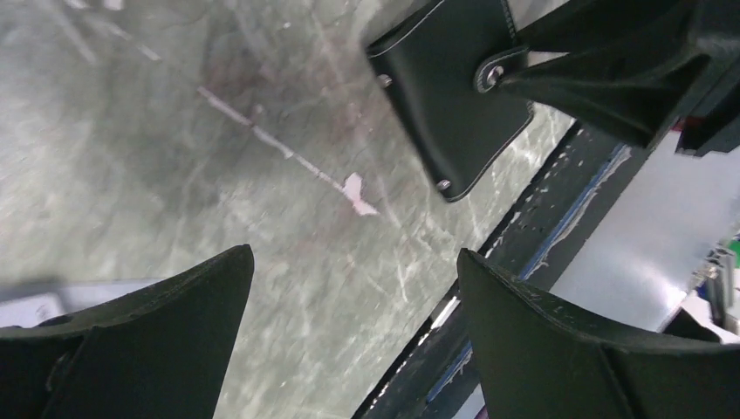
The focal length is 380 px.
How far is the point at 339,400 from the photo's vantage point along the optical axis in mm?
277

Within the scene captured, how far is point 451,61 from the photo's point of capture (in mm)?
190

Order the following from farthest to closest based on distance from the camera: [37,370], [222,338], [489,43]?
[489,43], [222,338], [37,370]

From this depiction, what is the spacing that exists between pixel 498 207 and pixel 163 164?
0.220 metres

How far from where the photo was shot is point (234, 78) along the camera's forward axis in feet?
0.510

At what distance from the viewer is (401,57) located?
0.581 feet

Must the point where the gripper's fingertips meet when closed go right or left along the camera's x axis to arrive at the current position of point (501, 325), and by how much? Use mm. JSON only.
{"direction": "right", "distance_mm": 41}

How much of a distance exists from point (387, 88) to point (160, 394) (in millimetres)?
156

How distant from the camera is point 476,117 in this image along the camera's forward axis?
0.702 ft

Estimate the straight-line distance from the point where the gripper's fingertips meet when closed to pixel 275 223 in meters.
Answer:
0.061

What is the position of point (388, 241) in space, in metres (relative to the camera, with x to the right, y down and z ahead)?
(0.012, 0.018, 0.237)

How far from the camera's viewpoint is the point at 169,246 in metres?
0.170

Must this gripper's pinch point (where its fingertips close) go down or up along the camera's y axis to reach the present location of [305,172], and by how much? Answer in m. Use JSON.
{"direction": "up", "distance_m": 0.037}

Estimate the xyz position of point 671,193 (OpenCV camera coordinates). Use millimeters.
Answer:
(345, -21, 425)

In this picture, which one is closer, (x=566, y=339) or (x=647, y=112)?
(x=566, y=339)

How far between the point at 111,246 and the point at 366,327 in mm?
161

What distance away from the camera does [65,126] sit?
0.134 meters

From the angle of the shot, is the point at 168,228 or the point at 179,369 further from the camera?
the point at 168,228

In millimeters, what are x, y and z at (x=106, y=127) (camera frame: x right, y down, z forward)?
(-99, -32, 140)

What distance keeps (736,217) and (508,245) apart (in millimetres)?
558

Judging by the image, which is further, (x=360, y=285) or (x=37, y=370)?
(x=360, y=285)

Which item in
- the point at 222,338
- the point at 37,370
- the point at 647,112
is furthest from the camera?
the point at 647,112

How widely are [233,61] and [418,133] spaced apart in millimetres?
97

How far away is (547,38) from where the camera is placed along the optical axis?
0.620 feet

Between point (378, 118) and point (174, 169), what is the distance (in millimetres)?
101

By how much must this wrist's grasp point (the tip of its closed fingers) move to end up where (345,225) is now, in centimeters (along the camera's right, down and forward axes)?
(-0.8, -1.0, 6.6)

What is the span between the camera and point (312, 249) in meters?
0.210
